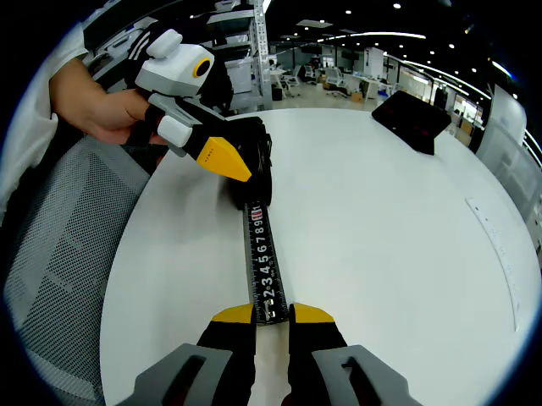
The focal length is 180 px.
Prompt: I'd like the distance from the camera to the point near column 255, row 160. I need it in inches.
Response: 6.7 in.

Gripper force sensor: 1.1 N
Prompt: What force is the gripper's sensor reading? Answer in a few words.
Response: 1.1 N

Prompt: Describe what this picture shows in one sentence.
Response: A black tape measure with white numbers is pulled out across a white table, with its end by a gripper's yellow-tipped jaws and its body held by another hand-held gripper, in an office-like room.

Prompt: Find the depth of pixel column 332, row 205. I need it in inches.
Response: 7.7 in.

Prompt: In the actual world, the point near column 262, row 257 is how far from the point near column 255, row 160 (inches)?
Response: 3.7 in.

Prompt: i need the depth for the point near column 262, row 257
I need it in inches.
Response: 5.3 in.

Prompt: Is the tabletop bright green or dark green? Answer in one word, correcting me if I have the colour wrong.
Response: White

